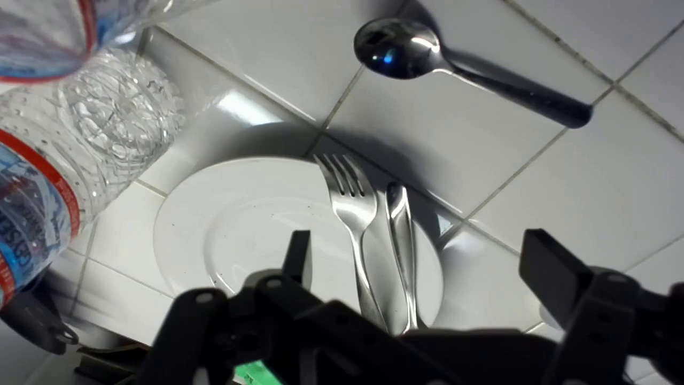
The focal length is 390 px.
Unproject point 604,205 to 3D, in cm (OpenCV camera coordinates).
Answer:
(15.8, 0.6, 23.8)

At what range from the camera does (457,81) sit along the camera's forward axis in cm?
20.8

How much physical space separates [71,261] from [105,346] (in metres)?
0.12

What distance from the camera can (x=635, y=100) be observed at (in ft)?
0.66

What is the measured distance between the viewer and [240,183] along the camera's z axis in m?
0.24

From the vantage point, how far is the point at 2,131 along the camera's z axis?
0.15 meters

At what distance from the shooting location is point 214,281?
306 mm

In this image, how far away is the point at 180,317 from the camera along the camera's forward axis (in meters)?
0.10

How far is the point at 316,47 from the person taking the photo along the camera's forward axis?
209 mm

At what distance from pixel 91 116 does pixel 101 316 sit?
0.918ft

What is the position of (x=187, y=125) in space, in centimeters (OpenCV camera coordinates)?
(-9.9, -4.4, 24.8)

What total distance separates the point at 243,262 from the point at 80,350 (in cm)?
22.6

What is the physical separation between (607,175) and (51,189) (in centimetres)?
27.5

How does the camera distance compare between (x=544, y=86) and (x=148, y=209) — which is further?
(x=148, y=209)

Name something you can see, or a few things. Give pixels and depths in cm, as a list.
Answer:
- white plate [251,236]: 27.9 cm
- metal spoon [403,49]: 18.5 cm
- metal fork [354,210]: 22.9 cm

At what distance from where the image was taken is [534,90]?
0.672 feet

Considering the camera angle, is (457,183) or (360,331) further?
(457,183)
